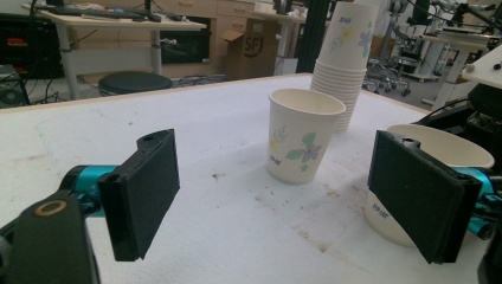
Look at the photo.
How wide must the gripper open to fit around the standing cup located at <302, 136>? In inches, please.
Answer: Around 2.3 in, I'd say.
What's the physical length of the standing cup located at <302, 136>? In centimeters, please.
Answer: It measures roughly 9.9 cm.
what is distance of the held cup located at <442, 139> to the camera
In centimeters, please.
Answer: 21.2 cm or so.
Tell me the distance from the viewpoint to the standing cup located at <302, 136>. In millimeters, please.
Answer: About 229 mm from the camera.
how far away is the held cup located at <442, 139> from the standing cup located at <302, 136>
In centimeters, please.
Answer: Roughly 11.5 cm.
